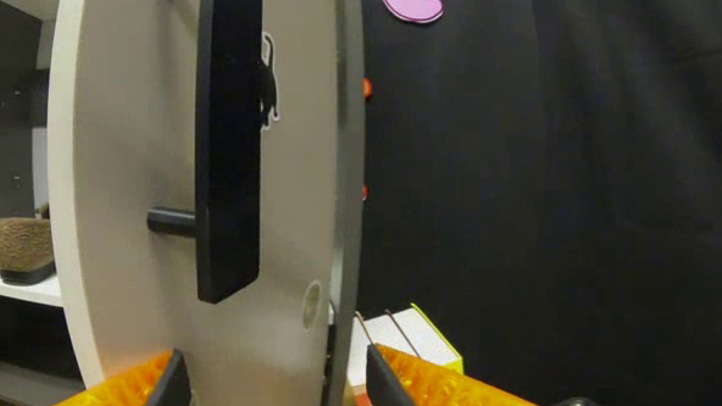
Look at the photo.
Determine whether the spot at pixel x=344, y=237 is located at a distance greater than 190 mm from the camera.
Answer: Yes.
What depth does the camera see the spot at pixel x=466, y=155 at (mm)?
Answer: The camera is 883 mm from the spot at pixel x=466, y=155.
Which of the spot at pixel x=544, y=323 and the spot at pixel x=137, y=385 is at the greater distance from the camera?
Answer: The farther one is the spot at pixel x=544, y=323.
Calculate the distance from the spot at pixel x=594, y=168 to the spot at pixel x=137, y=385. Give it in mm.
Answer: It comes to 988 mm.
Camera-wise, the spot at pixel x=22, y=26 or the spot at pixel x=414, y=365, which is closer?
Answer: The spot at pixel x=414, y=365 is nearer the lens.
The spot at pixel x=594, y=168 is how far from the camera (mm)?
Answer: Roughly 831 mm from the viewpoint.
